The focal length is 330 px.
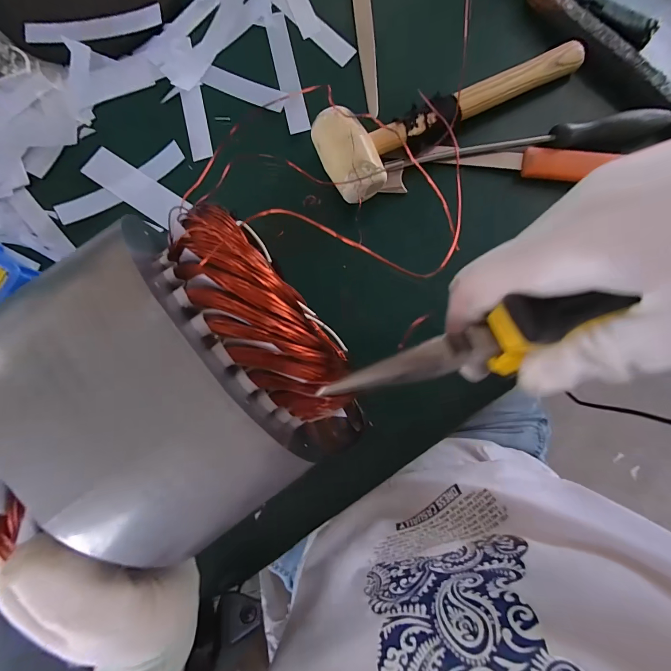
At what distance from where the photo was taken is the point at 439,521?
0.291 m

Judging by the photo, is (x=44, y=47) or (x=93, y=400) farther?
(x=44, y=47)

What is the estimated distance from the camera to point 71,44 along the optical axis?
0.981 feet

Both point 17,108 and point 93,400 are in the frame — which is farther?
point 17,108

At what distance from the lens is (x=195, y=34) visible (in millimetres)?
326

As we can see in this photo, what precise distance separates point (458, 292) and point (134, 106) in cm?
37.2

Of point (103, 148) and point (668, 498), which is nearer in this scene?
point (103, 148)

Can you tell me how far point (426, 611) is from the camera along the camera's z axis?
187mm

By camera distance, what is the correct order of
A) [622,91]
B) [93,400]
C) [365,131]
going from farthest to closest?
[622,91] > [365,131] > [93,400]

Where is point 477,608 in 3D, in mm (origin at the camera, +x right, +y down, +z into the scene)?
(76, 146, 174)

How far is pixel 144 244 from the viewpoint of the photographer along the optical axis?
0.150m

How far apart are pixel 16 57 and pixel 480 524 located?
0.600 meters

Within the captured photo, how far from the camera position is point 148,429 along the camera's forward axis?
0.435 ft

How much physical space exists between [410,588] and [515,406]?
352 millimetres

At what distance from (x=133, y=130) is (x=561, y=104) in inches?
16.51

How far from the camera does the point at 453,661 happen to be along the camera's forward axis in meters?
0.162

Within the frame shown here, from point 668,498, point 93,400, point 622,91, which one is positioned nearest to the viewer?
point 93,400

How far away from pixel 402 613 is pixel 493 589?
0.178 feet

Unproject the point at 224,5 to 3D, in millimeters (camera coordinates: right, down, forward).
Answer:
(-111, -330, 326)

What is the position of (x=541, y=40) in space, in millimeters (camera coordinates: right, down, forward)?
(196, -282, 311)

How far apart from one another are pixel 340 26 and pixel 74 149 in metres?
0.286

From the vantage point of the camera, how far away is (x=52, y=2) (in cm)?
31.6

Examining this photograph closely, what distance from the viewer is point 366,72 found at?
31.7 centimetres
